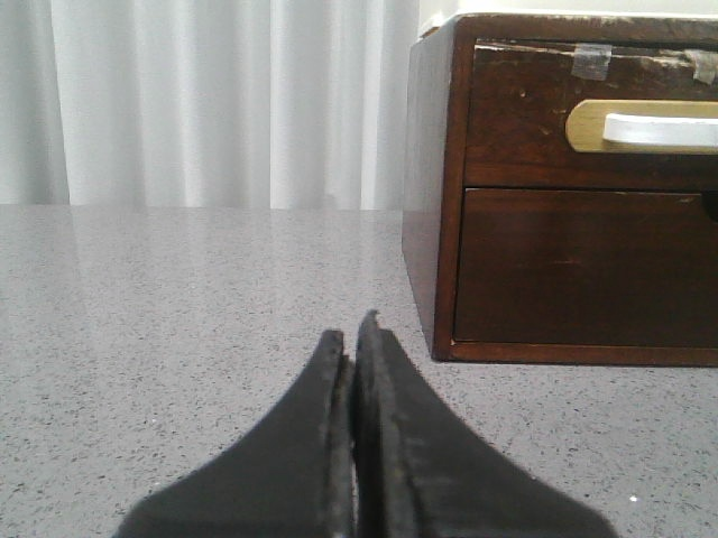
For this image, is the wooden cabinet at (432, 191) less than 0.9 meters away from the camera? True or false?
True.
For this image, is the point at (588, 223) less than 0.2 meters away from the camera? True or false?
False.
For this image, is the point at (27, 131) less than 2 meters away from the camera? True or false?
True.
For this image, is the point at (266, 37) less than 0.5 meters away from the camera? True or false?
False.
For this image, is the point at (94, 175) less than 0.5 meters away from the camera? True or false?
False.
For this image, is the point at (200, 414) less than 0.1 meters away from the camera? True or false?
False.
